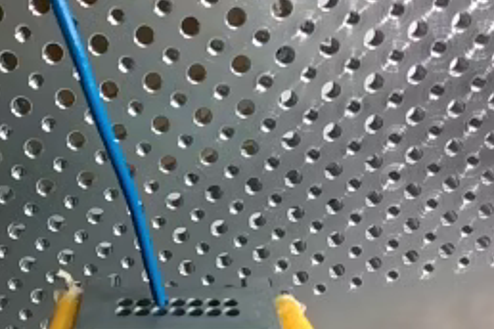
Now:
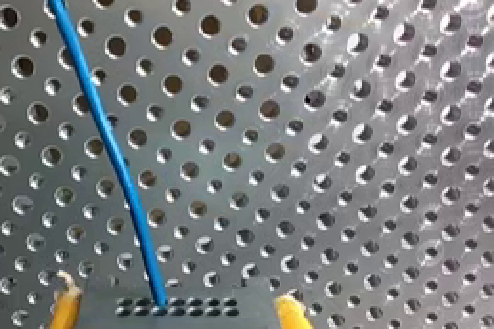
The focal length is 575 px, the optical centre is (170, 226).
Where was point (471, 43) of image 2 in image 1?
out of view
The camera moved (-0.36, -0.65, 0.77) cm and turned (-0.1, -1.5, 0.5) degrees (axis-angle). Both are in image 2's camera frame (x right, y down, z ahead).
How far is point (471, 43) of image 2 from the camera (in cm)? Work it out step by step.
Match in image 1: out of view, so can't triangulate
Depth ≈ 23.6 cm
